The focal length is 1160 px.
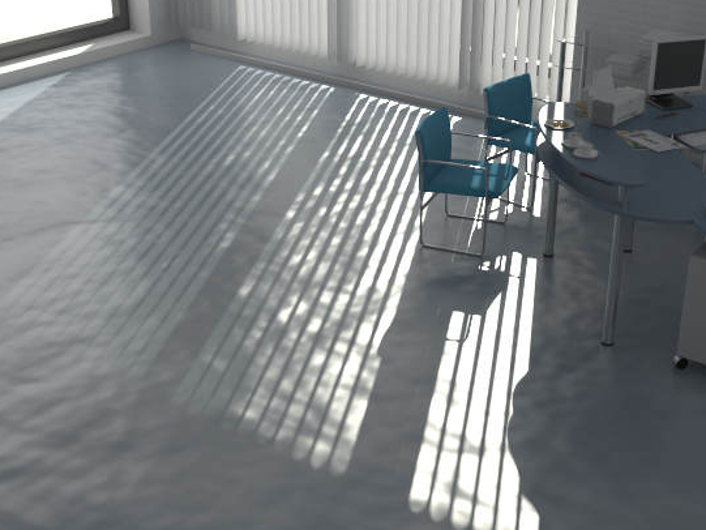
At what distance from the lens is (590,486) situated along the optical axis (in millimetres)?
4686

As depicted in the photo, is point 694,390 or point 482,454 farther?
point 694,390

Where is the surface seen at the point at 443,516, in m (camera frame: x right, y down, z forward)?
(0.35, 0.98, 4.53)

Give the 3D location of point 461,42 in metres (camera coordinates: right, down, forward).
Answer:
(0.84, -1.72, 8.89)

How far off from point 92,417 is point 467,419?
1648mm

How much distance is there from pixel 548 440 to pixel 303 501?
1117 mm

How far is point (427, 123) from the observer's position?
671 cm

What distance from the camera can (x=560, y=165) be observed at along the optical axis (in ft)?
19.3

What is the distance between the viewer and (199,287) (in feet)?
20.8

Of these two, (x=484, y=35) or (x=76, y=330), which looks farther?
(x=484, y=35)

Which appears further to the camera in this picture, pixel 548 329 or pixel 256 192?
pixel 256 192

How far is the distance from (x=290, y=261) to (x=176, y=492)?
7.08ft

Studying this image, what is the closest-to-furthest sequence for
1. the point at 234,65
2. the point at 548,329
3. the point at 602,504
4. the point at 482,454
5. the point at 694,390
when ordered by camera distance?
the point at 602,504 < the point at 482,454 < the point at 694,390 < the point at 548,329 < the point at 234,65

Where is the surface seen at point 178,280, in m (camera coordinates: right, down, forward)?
(-0.94, 0.08, 6.41)

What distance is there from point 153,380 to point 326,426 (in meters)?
0.90

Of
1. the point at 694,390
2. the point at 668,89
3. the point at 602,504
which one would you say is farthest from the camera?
the point at 668,89

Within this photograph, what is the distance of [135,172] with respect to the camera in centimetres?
785

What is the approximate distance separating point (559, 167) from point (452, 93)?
3572mm

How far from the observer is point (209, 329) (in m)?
5.91

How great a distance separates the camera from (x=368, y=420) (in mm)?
5141

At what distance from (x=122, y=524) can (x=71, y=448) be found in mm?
591

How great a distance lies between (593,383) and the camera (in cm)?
541

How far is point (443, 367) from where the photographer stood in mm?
5551
